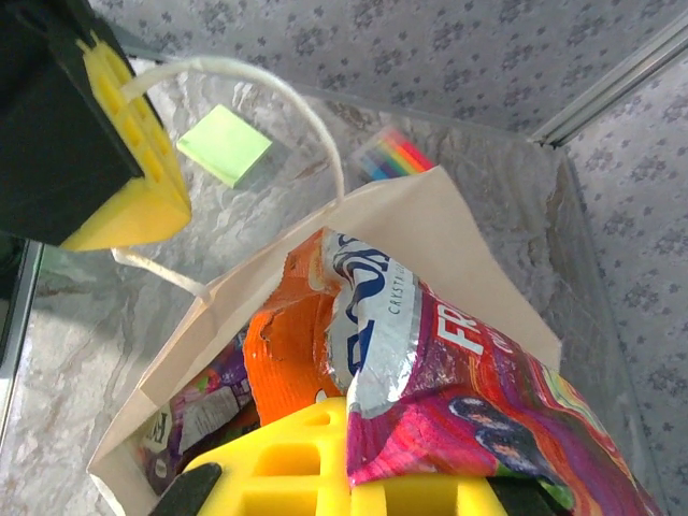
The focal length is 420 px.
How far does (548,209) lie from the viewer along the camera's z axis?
0.646m

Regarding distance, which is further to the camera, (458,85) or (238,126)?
(458,85)

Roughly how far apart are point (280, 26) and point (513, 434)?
1.882 feet

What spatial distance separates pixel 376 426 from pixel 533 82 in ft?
2.340

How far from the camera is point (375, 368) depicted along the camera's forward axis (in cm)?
7.4

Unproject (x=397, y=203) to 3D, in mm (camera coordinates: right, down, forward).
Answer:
(29, -30, 232)

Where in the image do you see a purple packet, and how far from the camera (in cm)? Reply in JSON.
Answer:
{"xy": [205, 409], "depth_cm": 27.8}

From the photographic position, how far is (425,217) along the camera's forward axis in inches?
9.25

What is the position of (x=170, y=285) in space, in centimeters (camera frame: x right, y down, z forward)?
(-17.2, 2.6, 41.1)

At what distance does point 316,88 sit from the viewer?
0.620 metres

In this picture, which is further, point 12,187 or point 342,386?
point 12,187

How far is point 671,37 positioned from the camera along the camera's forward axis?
56.3 cm

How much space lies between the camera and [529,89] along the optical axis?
660 millimetres

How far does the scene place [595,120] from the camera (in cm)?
68.9

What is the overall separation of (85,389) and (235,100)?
0.355m

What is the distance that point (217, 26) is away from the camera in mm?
521

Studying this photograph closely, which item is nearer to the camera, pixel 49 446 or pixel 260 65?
pixel 49 446

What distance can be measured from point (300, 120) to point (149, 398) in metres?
0.437
